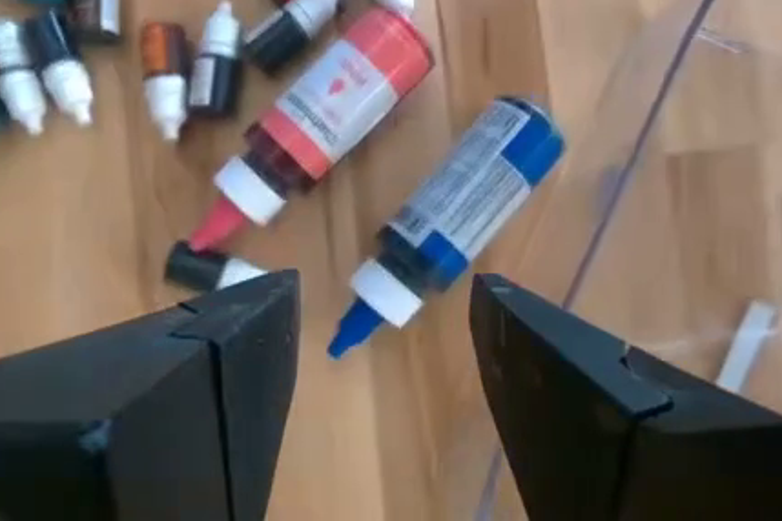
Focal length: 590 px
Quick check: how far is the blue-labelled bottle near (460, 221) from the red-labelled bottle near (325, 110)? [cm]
6.5
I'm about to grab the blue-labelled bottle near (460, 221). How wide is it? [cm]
3.2
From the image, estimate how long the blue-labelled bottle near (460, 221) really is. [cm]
12.2
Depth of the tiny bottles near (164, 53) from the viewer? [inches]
9.6
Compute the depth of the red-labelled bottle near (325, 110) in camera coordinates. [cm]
22.2
